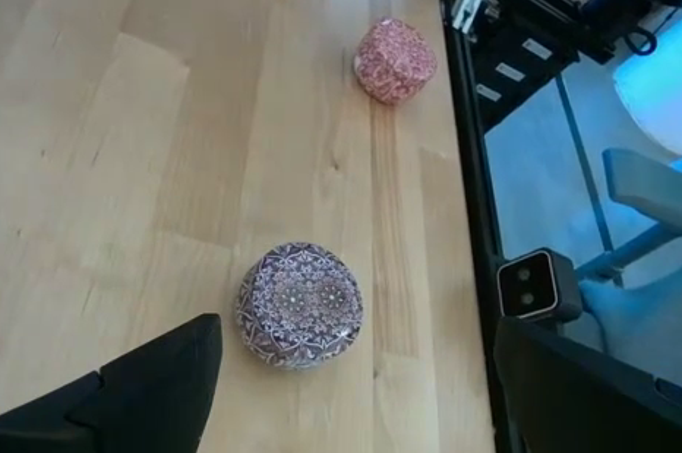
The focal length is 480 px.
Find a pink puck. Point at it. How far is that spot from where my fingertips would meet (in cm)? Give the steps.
Where the fingertips would meet: at (357, 335), depth ≈ 11.0 cm
Pink puck: at (395, 62), depth ≈ 36.4 cm
Ahead = object depth - fingertip depth = 36.4 - 11.0 = 25.4 cm
Right of the fingertips ≈ 5.4 cm
Down from the fingertips ≈ -16.6 cm
Distance = √(ahead² + right² + down²) = √(25.4² + 5.4² + (-16.6)²) = 30.8 cm
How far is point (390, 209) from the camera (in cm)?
35.1
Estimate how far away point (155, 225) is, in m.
0.260
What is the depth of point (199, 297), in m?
0.254
